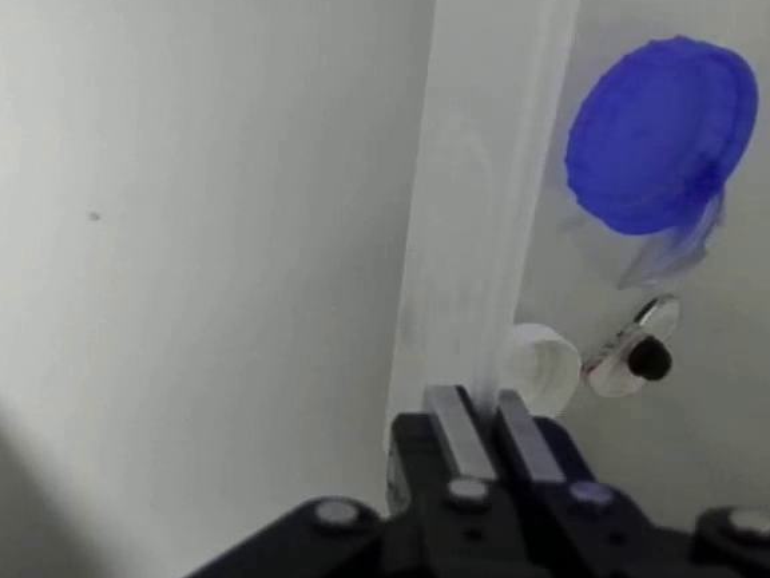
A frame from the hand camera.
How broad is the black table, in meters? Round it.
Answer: This photo doesn't show any black table.
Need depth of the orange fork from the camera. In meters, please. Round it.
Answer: This photo doesn't show any orange fork.
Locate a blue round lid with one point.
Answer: (662, 134)
